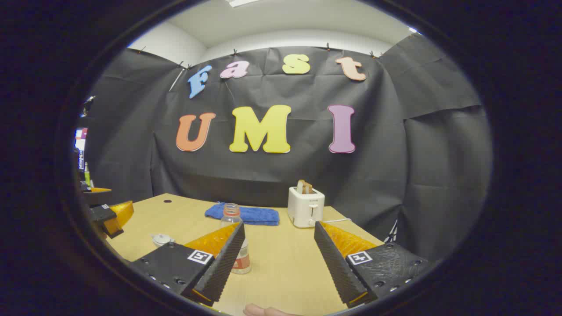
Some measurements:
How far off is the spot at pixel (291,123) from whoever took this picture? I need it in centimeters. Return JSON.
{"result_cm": 76.7}
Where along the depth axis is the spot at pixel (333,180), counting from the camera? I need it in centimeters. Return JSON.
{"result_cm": 74.8}
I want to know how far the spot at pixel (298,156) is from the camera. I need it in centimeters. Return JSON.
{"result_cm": 75.5}
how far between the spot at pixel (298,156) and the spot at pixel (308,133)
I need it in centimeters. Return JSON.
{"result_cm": 15.6}
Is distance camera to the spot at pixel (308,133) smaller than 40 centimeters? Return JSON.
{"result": false}
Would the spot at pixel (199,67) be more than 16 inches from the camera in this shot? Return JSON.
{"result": true}
